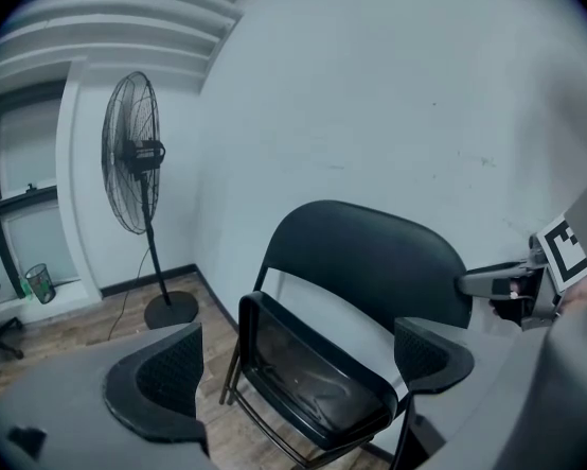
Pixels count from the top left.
Between the spot at (338, 267) and the spot at (245, 237), which is further from where the shot was taken?
Answer:
spot at (245, 237)
I'm trying to figure out how much farther back the spot at (320, 325) is than the spot at (356, 382). Any idea? (in cm) Number only.
Answer:
24.9
I want to know how far the spot at (161, 184) is from the camera. (in cm) Number only.
Answer:
99.2
What distance is the spot at (211, 192) from the camera at? (in cm) Number only.
Answer:
83.8
Is the spot at (333, 229) more than 40 centimeters from where the picture was taken? Answer yes or no.
Answer:
No.
Q: distance between the spot at (211, 192) and the spot at (356, 382)? (in cm) Number only.
Answer:
98.0
